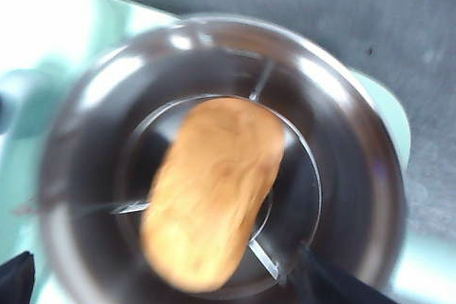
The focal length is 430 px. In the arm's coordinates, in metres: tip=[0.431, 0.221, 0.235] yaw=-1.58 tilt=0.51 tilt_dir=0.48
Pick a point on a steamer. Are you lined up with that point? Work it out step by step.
Steamer: at (349, 106)
Going straight down, the gripper lands at: (206, 239)
Gap right in the image ≈ 0.057 m
Gap up in the image ≈ 0.054 m
Image right, in the arm's axes = (cos(yaw), sin(yaw)) = (cos(-1.58), sin(-1.58)) = (-0.009, -1.000)
Image up, in the arm's axes = (-sin(yaw), cos(yaw)) = (1.000, -0.009)
Move = gap right * image right + gap up * image up = 0.057 * (-0.009, -1.000) + 0.054 * (1.000, -0.009) = (0.053, -0.057) m
New position = tip + move = (0.431, 0.221) + (0.053, -0.057) = (0.484, 0.164) m
Length of the move = sqrt(0.053^2 + (-0.057)^2) = 0.078 m
Lined up (within 0.02 m)? 0.078 >= 0.02, so no
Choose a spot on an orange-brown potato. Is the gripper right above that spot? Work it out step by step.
Orange-brown potato: at (215, 190)
Going straight down, the gripper lands at: (206, 239)
Gap right in the image ≈ 0.004 m
Gap up in the image ≈ 0.022 m
Image right, in the arm's axes = (cos(yaw), sin(yaw)) = (cos(-1.58), sin(-1.58)) = (-0.009, -1.000)
Image up, in the arm's axes = (-sin(yaw), cos(yaw)) = (1.000, -0.009)
Move = gap right * image right + gap up * image up = 0.004 * (-0.009, -1.000) + 0.022 * (1.000, -0.009) = (0.022, -0.004) m
New position = tip + move = (0.431, 0.221) + (0.022, -0.004) = (0.453, 0.217) m
Length of the move = sqrt(0.022^2 + (-0.004)^2) = 0.022 m
Lined up (within 0.02 m)? 0.022 >= 0.02, so no
